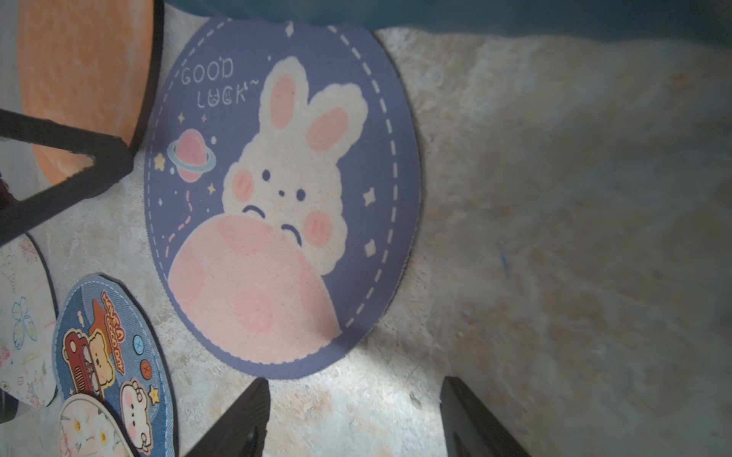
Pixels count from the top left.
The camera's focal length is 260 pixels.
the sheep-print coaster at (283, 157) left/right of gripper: Left
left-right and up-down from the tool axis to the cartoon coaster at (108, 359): Left 207 mm, down 90 mm
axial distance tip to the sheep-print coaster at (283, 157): 65 mm
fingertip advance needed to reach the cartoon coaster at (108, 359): 83 mm
